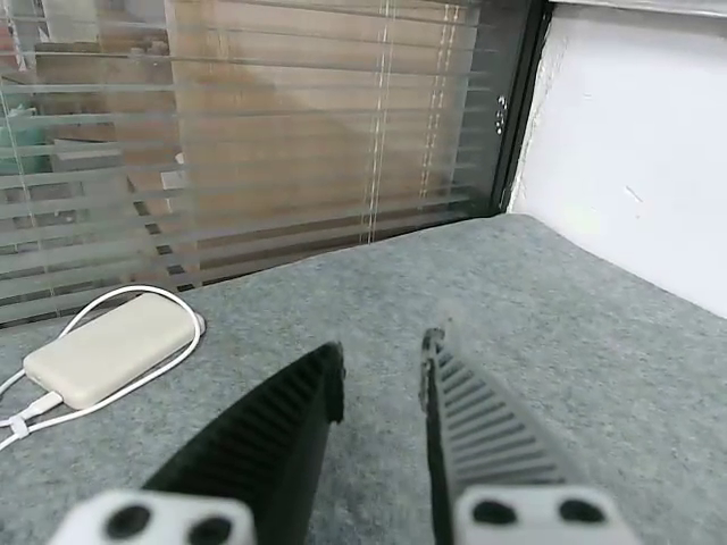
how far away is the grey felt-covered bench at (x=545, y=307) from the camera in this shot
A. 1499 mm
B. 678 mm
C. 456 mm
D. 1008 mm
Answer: C
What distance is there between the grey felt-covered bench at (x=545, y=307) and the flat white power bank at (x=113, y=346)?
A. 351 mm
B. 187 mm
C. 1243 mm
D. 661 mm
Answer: A
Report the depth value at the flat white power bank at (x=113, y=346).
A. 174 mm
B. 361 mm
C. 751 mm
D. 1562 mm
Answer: B
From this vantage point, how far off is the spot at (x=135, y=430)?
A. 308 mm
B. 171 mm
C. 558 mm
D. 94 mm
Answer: A
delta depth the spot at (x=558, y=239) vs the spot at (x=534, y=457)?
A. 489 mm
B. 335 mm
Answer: A
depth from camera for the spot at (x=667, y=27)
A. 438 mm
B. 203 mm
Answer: A
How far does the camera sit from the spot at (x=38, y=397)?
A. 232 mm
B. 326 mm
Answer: B
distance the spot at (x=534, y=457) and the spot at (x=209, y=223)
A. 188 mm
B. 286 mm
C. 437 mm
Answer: C
